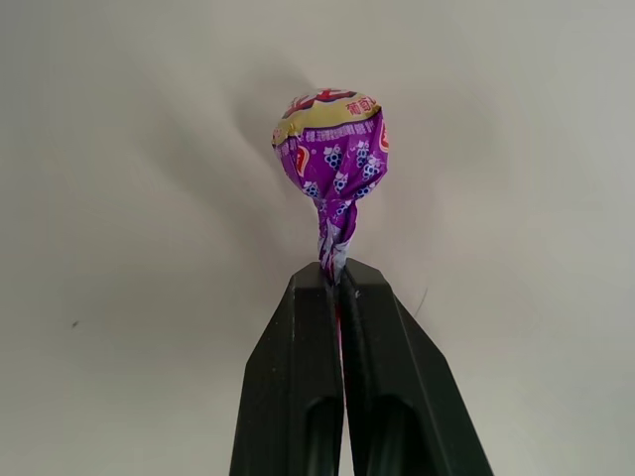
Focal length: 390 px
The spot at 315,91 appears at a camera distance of 90 mm.
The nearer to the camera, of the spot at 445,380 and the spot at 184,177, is the spot at 445,380.
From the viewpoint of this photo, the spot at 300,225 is 108 mm away.
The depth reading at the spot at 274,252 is 109 mm.
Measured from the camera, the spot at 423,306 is 111 mm away.
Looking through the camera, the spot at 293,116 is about 87 mm away.
